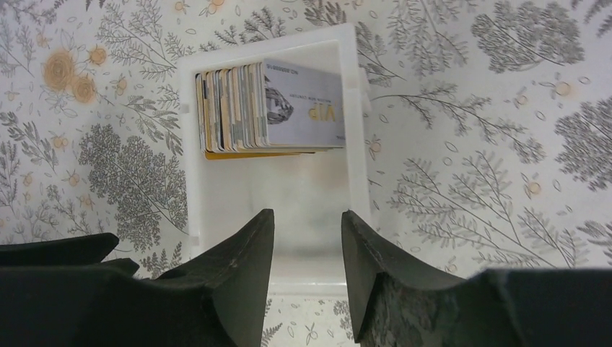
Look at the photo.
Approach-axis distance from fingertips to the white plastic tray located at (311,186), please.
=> Around 83 millimetres forward.
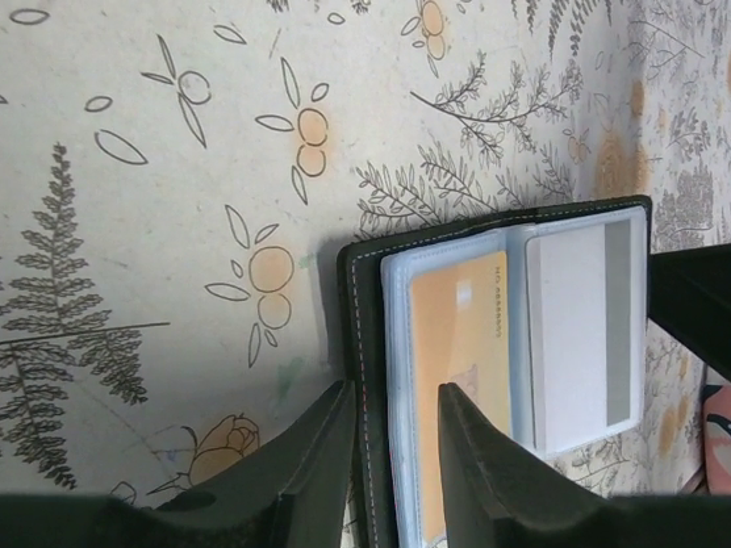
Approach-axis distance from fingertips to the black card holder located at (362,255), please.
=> Around 26 millimetres forward.
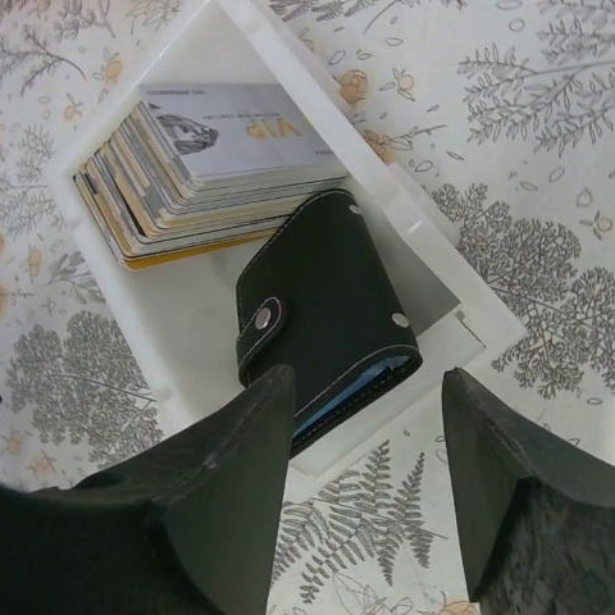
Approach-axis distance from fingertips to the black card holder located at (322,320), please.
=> Around 55 millimetres forward.
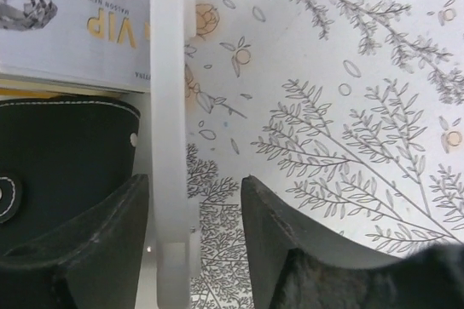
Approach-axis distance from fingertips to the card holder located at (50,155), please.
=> Around 15 millimetres forward.
